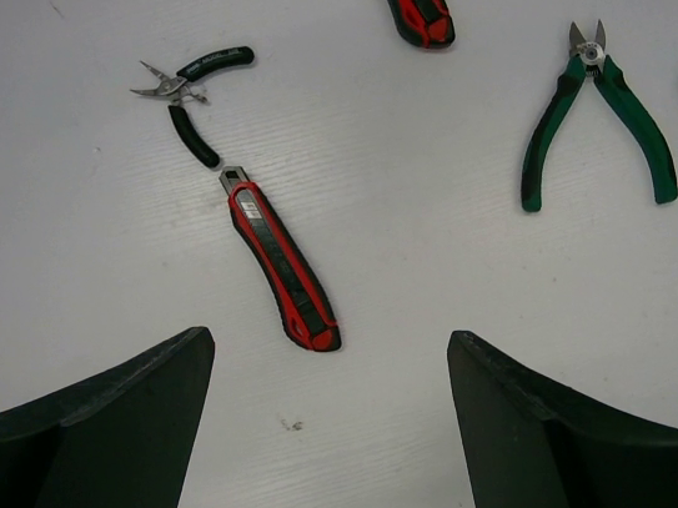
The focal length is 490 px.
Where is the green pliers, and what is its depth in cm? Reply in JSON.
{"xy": [589, 59], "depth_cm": 36.6}
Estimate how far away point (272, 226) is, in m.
0.36
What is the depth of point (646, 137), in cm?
37.0
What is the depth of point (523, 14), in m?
0.38
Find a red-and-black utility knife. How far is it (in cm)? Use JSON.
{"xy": [306, 313], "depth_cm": 36.3}
